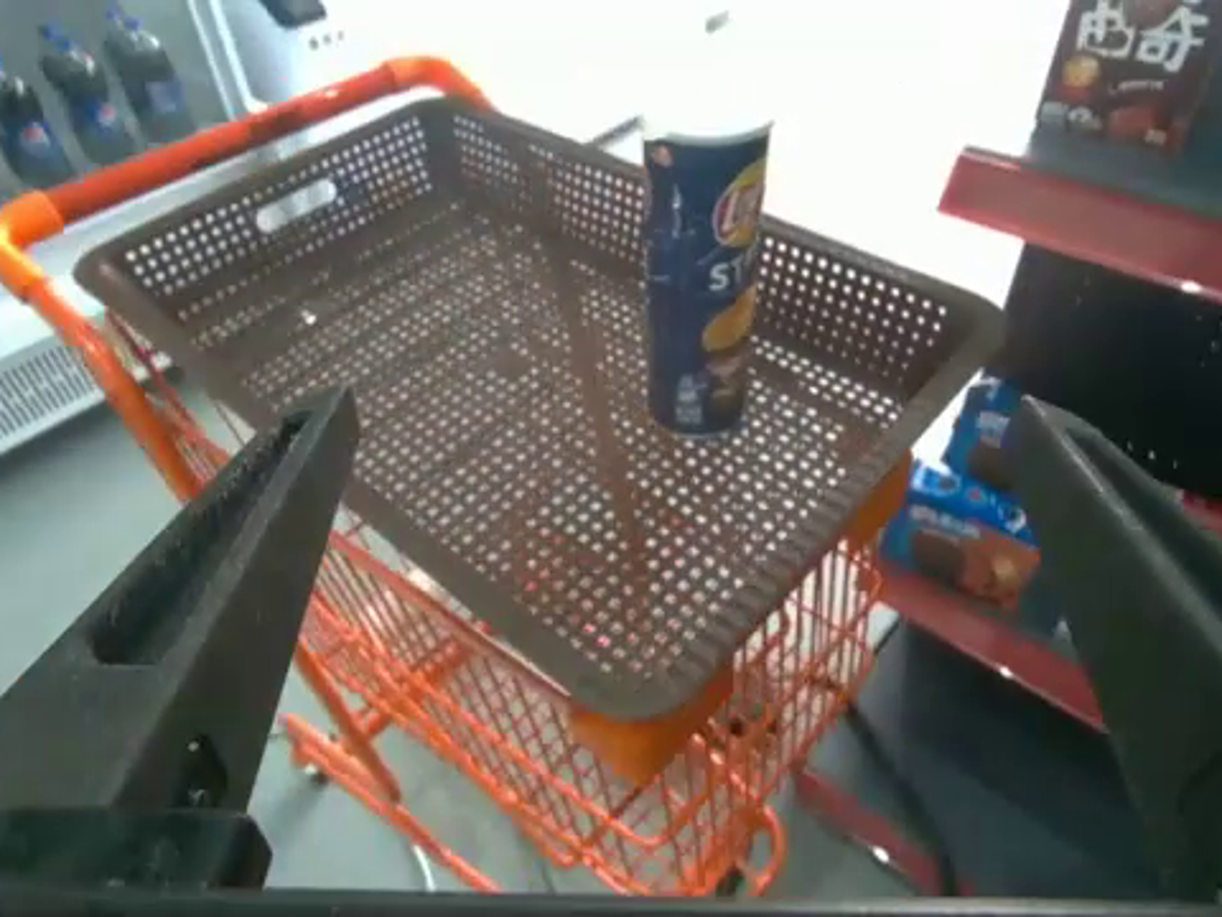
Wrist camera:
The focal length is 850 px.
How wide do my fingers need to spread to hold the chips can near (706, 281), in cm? Somewhere near 6.1 cm.
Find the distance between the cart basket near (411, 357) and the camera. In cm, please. Roughly 62.0 cm.
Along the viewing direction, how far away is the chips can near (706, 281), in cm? Somewhere near 46.1 cm.
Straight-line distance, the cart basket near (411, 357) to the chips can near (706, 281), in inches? ~10.0 in
